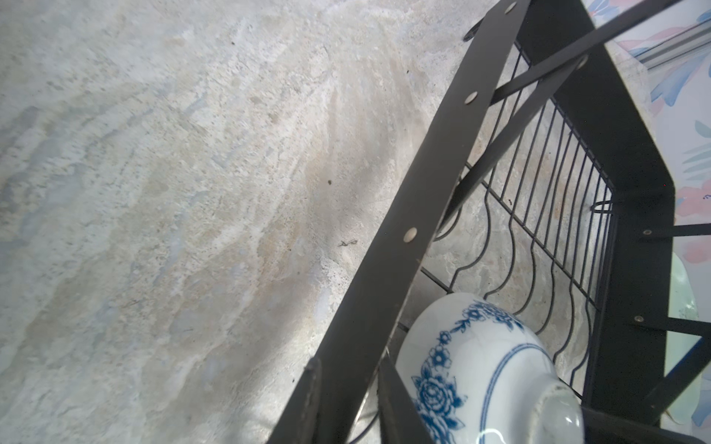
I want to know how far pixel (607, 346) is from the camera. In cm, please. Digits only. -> 26.6
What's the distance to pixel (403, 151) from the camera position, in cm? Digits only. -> 19.8
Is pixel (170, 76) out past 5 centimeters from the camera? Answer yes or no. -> yes
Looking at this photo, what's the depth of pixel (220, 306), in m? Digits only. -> 0.134
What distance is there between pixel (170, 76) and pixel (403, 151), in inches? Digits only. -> 6.1
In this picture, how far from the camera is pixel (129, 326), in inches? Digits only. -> 4.6
